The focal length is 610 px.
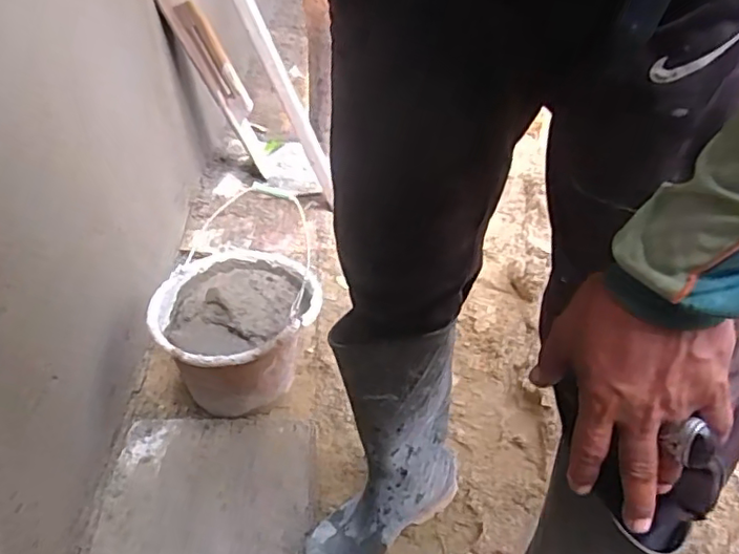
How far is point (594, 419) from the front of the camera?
0.41 meters

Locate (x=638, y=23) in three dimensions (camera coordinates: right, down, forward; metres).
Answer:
(0.169, -0.160, 0.396)

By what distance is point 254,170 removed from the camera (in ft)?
6.16

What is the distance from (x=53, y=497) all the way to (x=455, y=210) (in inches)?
26.22

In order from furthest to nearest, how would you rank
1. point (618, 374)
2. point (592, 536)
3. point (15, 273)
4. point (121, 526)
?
point (121, 526) > point (15, 273) > point (592, 536) > point (618, 374)

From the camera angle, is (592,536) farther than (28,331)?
No

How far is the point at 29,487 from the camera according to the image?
75.9 cm

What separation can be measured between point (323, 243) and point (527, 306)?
0.59 meters

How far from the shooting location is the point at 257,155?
186.4cm

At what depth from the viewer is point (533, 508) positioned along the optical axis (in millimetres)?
859

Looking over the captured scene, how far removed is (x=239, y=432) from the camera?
1061 mm

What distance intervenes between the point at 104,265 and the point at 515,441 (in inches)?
29.65

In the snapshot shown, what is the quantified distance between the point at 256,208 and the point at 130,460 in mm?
833

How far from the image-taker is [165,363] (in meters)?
1.19

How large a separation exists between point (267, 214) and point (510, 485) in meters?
1.01

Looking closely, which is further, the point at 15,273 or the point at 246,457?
the point at 246,457

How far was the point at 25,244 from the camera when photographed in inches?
31.06

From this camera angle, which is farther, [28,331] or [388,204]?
[28,331]

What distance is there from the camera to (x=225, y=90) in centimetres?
160.2

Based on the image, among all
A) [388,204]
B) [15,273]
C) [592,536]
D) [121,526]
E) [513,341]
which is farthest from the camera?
[513,341]

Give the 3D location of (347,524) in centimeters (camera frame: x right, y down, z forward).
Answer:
(-3.2, 35.7, 87.0)

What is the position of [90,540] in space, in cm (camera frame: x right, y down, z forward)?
(-40.9, 38.7, 86.9)

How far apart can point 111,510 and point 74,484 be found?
0.08m
